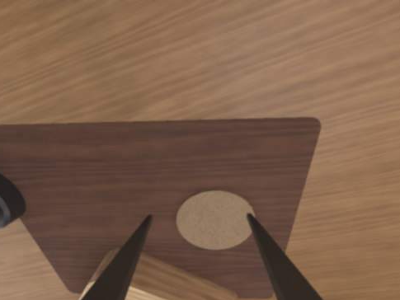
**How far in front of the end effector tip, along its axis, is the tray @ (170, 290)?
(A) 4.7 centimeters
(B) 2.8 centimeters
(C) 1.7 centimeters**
(C)

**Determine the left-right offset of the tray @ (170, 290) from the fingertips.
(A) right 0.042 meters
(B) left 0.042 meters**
(B)

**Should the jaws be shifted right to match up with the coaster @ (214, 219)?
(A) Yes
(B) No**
(A)

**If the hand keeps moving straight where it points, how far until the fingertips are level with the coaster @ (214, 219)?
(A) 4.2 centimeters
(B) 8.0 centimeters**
(A)

